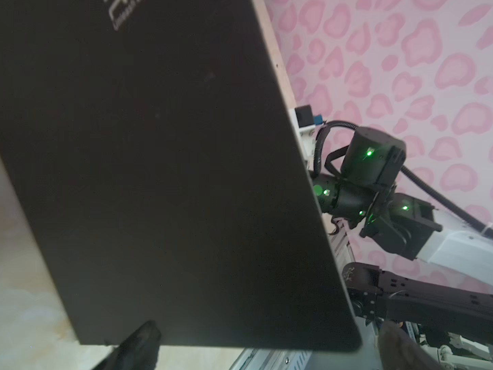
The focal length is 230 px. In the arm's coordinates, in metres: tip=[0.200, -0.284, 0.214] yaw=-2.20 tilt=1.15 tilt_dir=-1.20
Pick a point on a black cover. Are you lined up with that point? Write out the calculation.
Black cover: pixel (137, 121)
Where the gripper would land if it went straight down: (177, 328)
Gap right in the image ≈ -0.055 m
Gap up in the image ≈ 0.085 m
Image right, in the arm's axes = (cos(yaw), sin(yaw)) = (cos(-2.20), sin(-2.20)) = (-0.589, -0.808)
Image up, in the arm's axes = (-sin(yaw), cos(yaw)) = (0.808, -0.589)
Move = gap right × image right + gap up × image up = -0.055 × (-0.589, -0.808) + 0.085 × (0.808, -0.589) = (0.101, -0.006) m
Goal = tip + move = (0.200, -0.284) + (0.101, -0.006) = (0.301, -0.290) m
Length of the move = √(0.101² + (-0.006)²) = 0.101 m
Lined up (within 0.02 m)? 0.101 ≥ 0.02, so no
